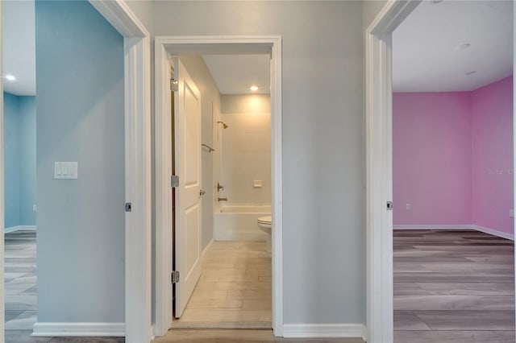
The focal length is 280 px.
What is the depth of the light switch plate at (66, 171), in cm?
183.4
